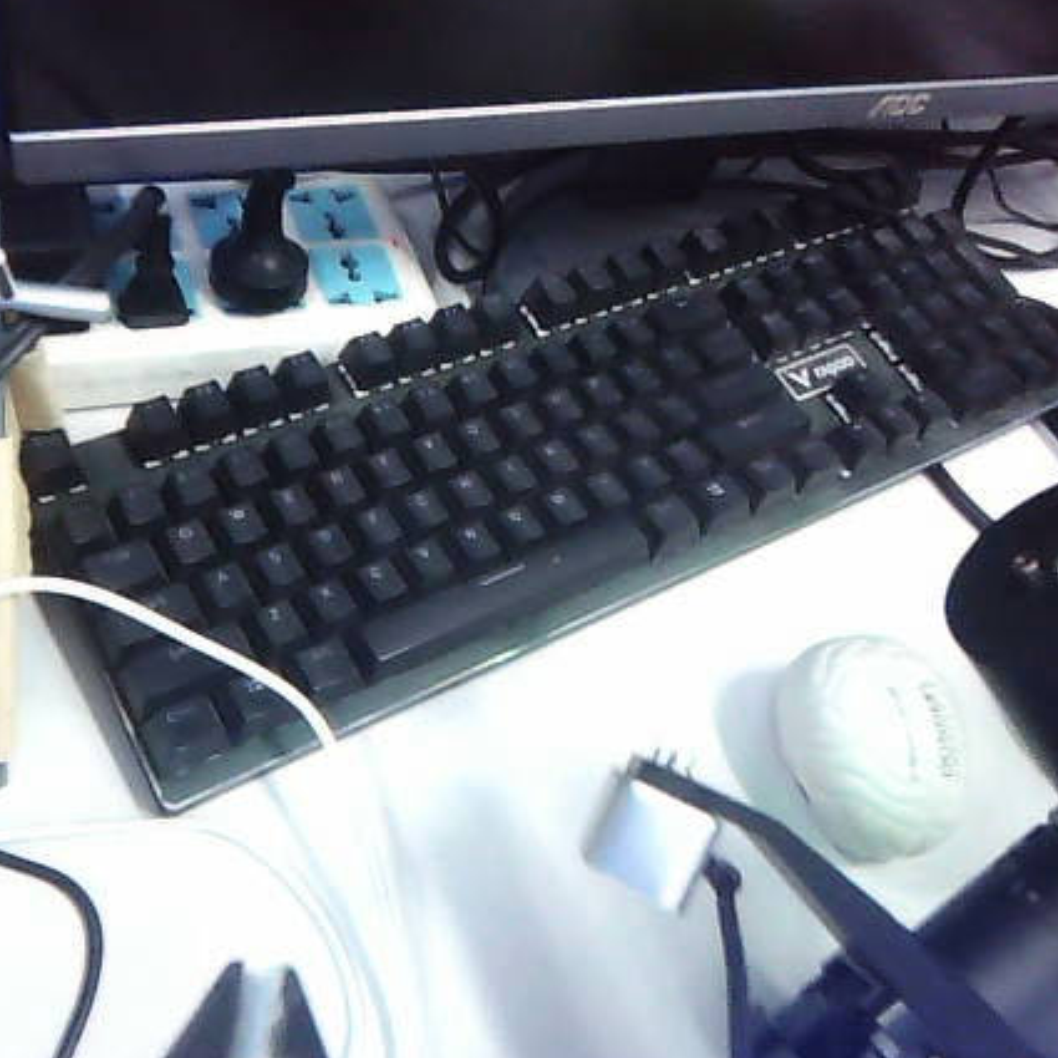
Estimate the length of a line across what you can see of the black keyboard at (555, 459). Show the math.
Physical size ≈ 12.8 cm
Edge pixels: (506, 301), (603, 613)
Apparent size = √((603 − 506)² + (613 − 301)²) = 327 px
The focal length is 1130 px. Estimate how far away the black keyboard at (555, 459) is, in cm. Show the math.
Distance from the camera = focal length × physical size ÷ apparent size = 1130 × 12.8 ÷ 327 = 44.2 cm
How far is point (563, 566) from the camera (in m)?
0.39
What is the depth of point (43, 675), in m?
0.38
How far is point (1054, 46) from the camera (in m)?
0.41
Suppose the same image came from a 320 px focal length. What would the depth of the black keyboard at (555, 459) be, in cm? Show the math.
Distance from the camera = focal length × physical size ÷ apparent size = 320 × 12.8 ÷ 327 = 12.5 cm
